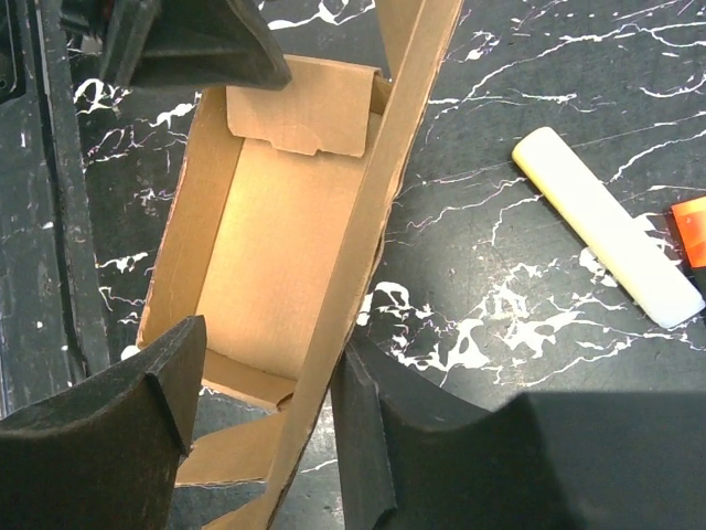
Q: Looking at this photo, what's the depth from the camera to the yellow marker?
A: 0.233 meters
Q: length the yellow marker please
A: 0.118 meters
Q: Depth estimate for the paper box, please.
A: 0.304 meters
